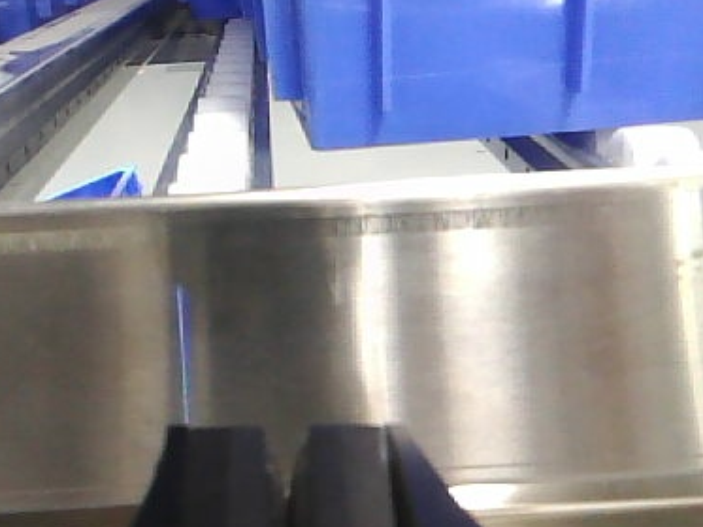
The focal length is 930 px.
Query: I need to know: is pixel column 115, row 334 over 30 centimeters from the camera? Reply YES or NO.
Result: NO
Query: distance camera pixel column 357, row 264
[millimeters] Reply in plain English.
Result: The distance from the camera to pixel column 357, row 264 is 195 millimeters.
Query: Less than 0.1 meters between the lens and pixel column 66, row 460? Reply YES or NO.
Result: NO
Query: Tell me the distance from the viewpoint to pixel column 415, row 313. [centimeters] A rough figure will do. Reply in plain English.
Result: The depth of pixel column 415, row 313 is 20 centimeters.
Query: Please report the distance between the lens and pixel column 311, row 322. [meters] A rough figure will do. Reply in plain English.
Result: Relative to the camera, pixel column 311, row 322 sits at a depth of 0.20 meters.
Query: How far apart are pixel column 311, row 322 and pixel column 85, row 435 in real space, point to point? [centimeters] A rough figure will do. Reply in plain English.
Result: Pixel column 311, row 322 and pixel column 85, row 435 sit about 5 centimeters from each other.
